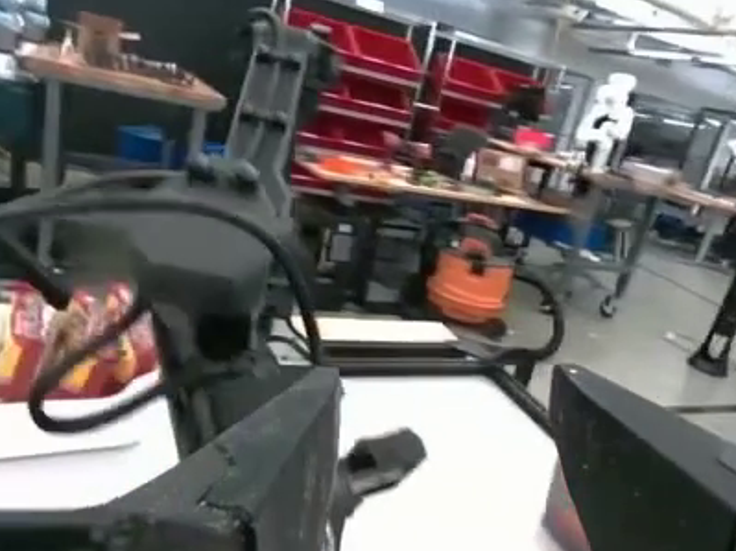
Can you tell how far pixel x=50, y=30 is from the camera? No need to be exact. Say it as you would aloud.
Two hundred eighty-four centimetres.
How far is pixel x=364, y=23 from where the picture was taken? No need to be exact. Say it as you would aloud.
Four hundred fifty-two centimetres.
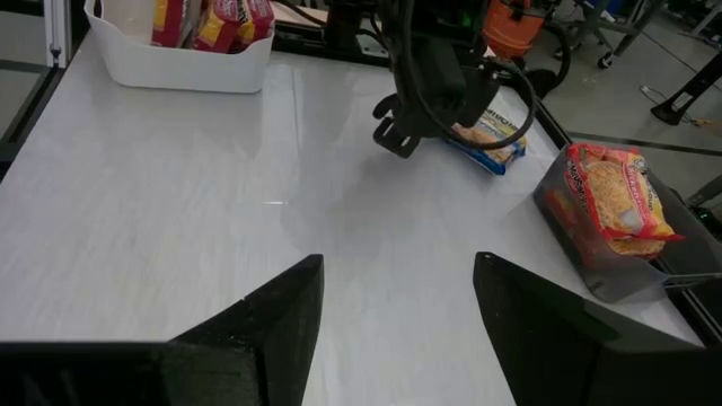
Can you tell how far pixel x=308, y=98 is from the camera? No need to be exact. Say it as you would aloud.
Fifty-two centimetres.
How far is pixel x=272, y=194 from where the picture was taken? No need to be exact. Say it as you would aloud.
Thirty-nine centimetres.
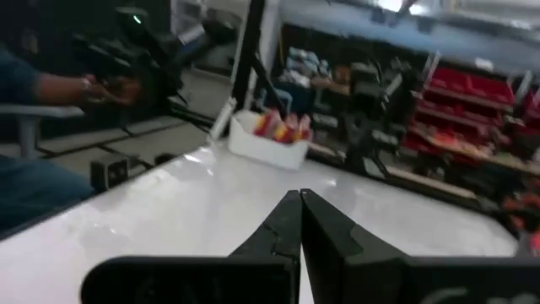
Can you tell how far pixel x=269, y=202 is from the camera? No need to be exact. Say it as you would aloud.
Forty-seven centimetres.
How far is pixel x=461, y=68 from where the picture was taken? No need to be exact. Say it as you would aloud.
Three hundred seventy-eight centimetres.
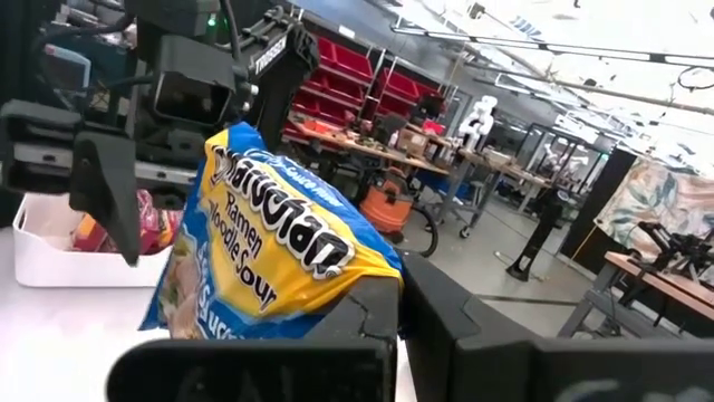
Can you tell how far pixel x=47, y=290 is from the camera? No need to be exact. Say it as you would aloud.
Forty-five centimetres.
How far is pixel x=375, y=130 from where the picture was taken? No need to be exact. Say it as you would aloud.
Three hundred eighty centimetres.
